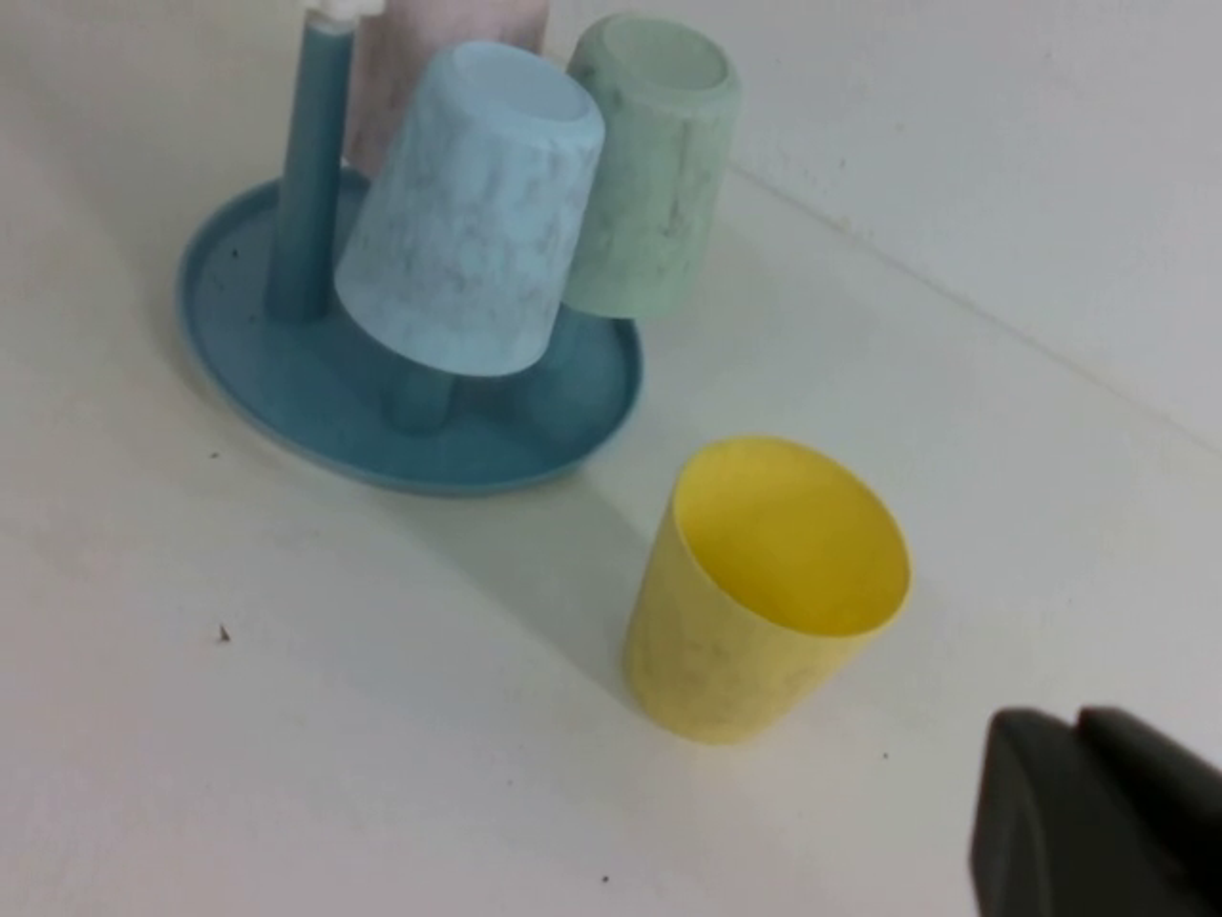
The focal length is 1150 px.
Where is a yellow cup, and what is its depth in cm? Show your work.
Location: (778, 564)
Opposite edges: (712, 742), (822, 457)
Span in the image = sqrt((822 - 712)^2 + (742 - 457)^2) = 305 px
Physical span: about 10.1 cm
Depth = focal length * physical span / span in the image = 1150 * 10.1 / 305 = 38.1 cm
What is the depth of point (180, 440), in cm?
41.0
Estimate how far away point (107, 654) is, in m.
0.350
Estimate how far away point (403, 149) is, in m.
0.358
